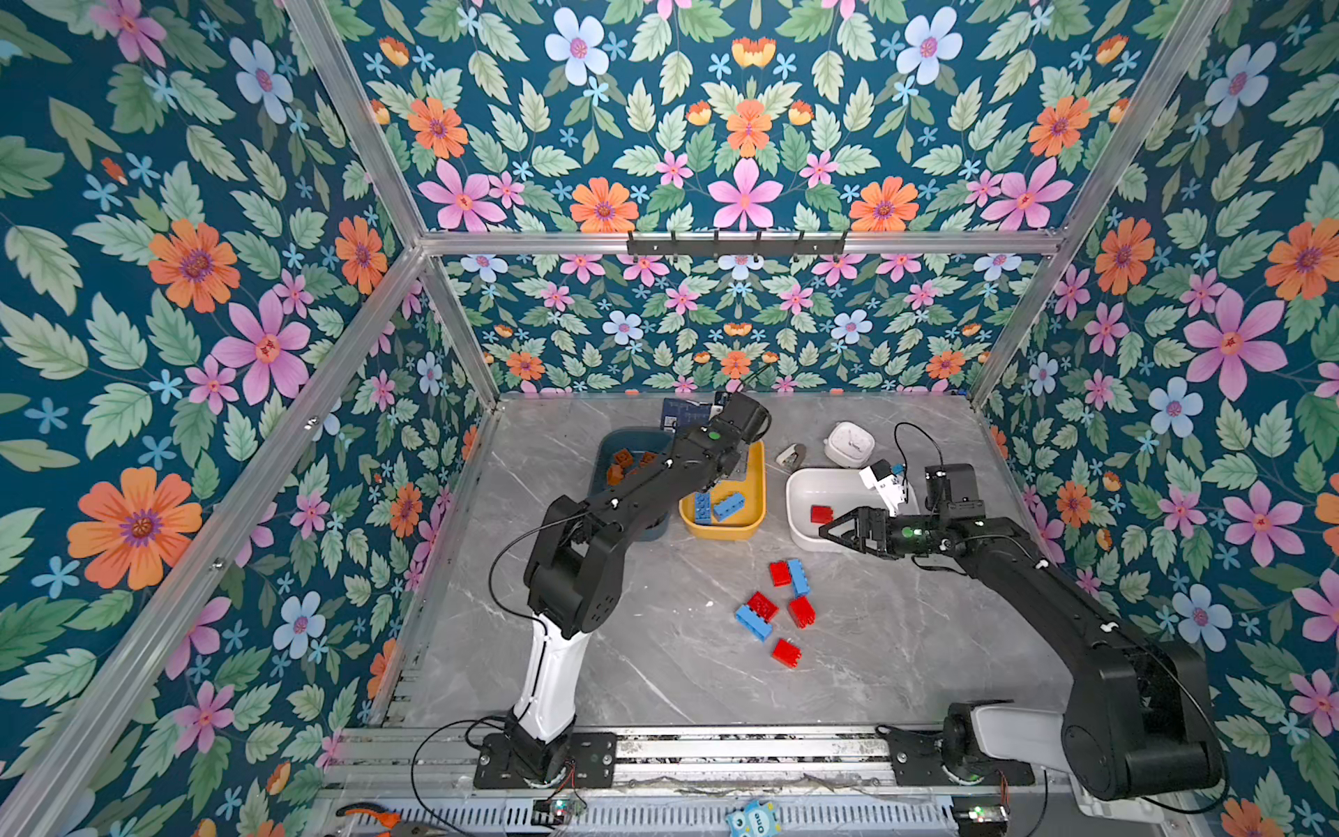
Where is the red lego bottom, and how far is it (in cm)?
(784, 651), 85.3 cm
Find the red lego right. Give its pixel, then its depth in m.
(798, 608), 0.881 m
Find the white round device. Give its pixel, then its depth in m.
(849, 445), 1.088 m
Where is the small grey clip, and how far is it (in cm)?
(791, 457), 108.7 cm
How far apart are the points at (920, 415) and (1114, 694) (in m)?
0.841
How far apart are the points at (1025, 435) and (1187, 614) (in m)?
0.446
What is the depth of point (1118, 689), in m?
0.415
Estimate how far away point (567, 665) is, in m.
0.594
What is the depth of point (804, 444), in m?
1.108
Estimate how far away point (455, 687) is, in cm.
82.2
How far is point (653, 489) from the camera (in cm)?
59.1
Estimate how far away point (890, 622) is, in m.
0.885
